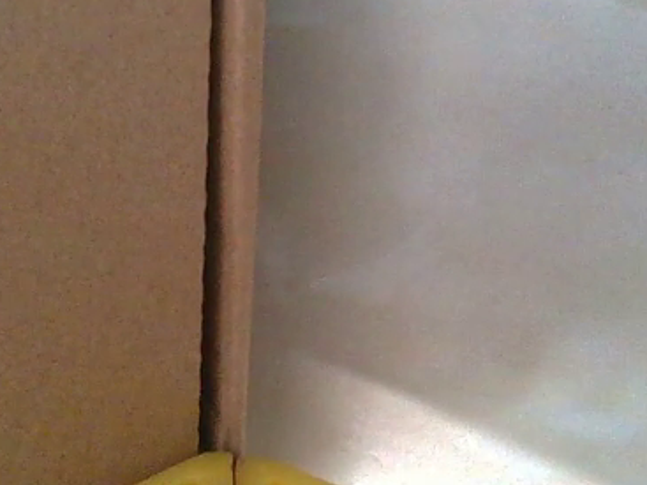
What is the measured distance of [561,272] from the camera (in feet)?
0.318

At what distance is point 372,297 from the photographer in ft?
0.352

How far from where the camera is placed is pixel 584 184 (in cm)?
9.4

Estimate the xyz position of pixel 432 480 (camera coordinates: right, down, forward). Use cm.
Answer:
(1.6, 3.6, 11.0)

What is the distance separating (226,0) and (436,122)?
0.033 meters

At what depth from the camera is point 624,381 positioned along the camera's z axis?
0.318 ft

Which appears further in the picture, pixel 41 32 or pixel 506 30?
pixel 506 30

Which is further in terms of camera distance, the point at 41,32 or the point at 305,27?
the point at 305,27

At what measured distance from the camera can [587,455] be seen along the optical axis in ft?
0.330

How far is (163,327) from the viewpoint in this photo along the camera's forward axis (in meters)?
0.087

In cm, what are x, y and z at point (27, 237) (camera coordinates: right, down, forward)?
(-3.3, -0.1, 7.3)

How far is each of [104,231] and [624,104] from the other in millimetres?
65

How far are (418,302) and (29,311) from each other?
0.183 feet

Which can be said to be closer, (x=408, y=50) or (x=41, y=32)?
(x=41, y=32)

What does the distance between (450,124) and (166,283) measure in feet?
0.145

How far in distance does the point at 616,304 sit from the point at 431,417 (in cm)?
3.1

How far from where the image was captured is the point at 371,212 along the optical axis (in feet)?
0.344

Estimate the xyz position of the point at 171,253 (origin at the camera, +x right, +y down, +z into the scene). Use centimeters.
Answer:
(-1.9, 0.1, 8.6)

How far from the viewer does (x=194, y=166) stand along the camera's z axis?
0.283 ft

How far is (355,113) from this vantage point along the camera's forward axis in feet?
0.337

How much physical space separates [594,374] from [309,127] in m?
0.052
